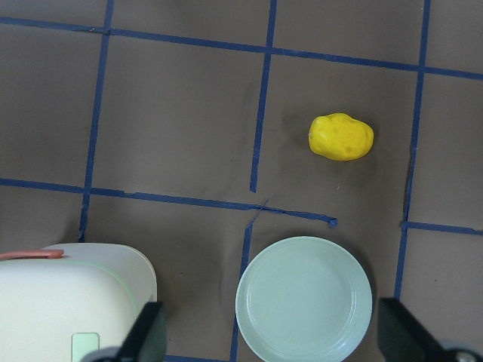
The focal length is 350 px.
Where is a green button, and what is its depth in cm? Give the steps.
Location: (84, 342)
Opposite edges: (72, 347), (98, 347)
Apparent size = 98 − 72 = 26 px
Actual size ≈ 2.5 cm
Distance = focal length × actual size / apparent size = 350 × 2.5 / 26 = 33.7 cm
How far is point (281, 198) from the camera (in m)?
0.524
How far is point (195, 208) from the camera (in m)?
0.521
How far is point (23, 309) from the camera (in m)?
0.334
